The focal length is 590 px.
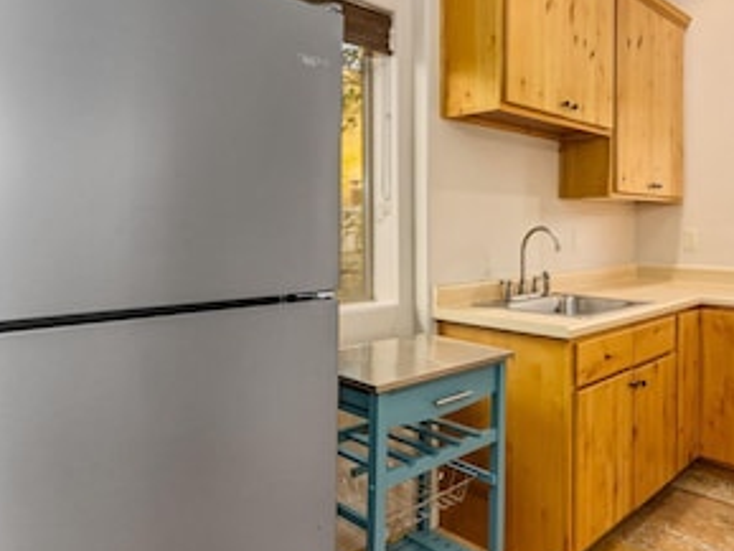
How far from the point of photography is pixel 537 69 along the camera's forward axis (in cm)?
215

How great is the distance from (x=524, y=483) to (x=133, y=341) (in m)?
1.62

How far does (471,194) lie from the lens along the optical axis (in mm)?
2426

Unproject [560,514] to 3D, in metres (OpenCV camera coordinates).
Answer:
(0.69, 0.81, 1.99)

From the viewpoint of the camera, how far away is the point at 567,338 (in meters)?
1.92

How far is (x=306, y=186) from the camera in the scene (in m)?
1.10

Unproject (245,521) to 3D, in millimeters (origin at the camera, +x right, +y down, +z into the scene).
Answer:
(-185, 405, 1062)

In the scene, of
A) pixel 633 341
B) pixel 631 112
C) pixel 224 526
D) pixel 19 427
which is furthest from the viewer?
pixel 631 112

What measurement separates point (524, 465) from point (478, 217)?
3.31ft

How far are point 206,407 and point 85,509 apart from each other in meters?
0.20

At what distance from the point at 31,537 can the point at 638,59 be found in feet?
9.50

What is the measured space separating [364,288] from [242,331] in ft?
4.32

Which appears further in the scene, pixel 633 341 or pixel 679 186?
pixel 679 186

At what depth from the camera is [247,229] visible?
1031 mm

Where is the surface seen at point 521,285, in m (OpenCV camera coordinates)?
(0.74, 0.04, 2.62)

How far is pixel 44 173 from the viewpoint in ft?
2.74

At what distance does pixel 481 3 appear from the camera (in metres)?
2.09

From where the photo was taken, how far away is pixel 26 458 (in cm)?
86

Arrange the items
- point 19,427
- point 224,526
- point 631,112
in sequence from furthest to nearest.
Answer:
point 631,112 > point 224,526 > point 19,427

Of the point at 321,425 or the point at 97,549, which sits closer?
the point at 97,549

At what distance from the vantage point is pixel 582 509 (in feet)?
6.54

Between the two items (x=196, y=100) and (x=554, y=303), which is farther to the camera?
(x=554, y=303)

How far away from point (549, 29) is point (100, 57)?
6.06ft
